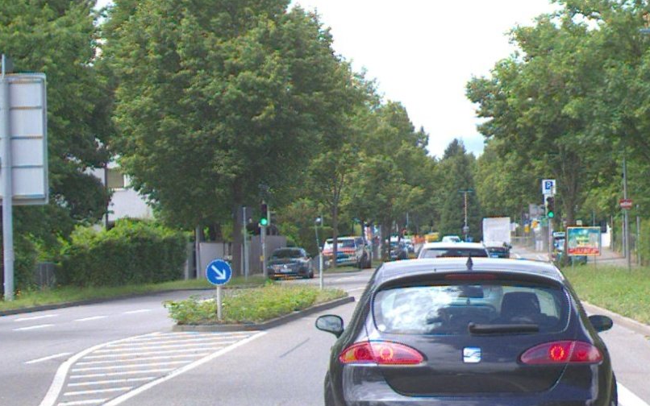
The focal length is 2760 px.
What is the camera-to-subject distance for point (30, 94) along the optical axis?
75.0 m

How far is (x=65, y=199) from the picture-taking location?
75.3 meters

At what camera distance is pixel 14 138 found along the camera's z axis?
247ft

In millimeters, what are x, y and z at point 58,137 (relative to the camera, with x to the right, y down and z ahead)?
(-7204, -1766, 75120)

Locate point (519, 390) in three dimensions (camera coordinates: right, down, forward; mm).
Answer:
(1074, 1027, 15227)

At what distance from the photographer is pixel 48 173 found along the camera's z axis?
75121mm

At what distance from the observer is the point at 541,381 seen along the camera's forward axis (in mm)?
15250

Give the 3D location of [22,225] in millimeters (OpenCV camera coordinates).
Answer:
(-8640, 634, 79518)

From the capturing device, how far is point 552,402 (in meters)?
15.3

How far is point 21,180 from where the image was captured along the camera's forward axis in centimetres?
7531

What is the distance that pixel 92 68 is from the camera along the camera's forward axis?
7889 cm

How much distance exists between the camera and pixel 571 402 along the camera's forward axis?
15.3 metres
